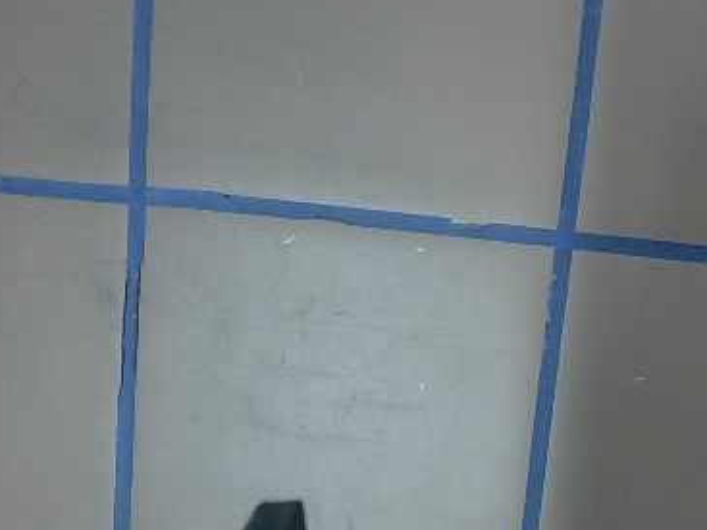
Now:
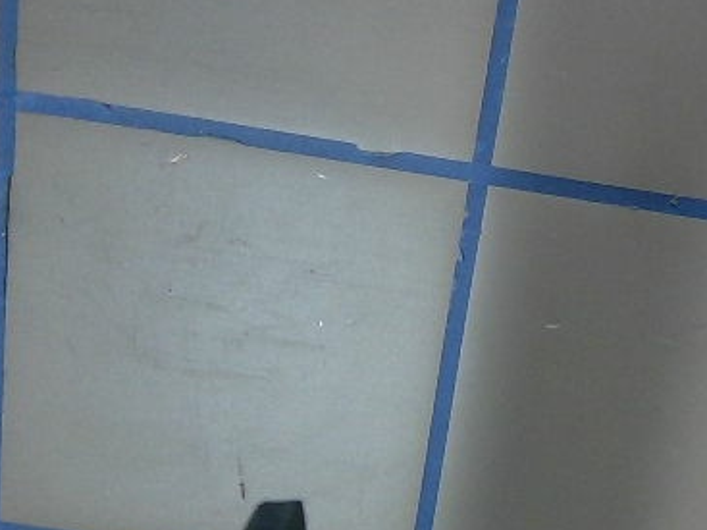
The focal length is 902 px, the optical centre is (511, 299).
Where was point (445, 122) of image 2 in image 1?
[531, 193]
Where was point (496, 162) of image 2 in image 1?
[579, 228]
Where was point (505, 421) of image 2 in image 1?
[598, 472]
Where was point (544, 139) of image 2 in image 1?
[623, 205]
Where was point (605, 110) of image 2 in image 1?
[679, 175]
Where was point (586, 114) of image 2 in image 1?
[661, 180]
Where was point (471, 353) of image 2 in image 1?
[563, 408]
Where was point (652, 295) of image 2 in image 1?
out of view
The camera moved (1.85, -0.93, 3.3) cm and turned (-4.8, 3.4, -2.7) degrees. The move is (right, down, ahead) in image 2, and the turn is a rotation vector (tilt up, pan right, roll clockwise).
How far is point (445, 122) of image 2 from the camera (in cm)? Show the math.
In image 1: (531, 193)
Lens distortion: small
Without the rotation = (531, 193) rotated by (4.8, -3.4, 2.7) degrees = (484, 115)
Disparity in x = 484 - 445 = 39 px
Pixels from centre = 484 - 511 = -27 px
Depth = (focal length × move right - pixels from centre × move ahead) / disparity = (902 × 1.85 - (-27) × 3.3) / 39 = (1668.7 - (-89.1)) / 39 = 1757.8 / 39 = 45.1 cm
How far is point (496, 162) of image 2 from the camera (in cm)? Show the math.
In image 1: (579, 228)
Lens distortion: small
Without the rotation = (579, 228) rotated by (4.8, -3.4, 2.7) degrees = (531, 154)
Disparity in x = 531 - 496 = 35 px
Pixels from centre = 531 - 511 = 20 px
Depth = (focal length × move right - pixels from centre × move ahead) / disparity = (902 × 1.85 - 20 × 3.3) / 35 = (1668.7 - 66) / 35 = 1602.7 / 35 = 45.8 cm
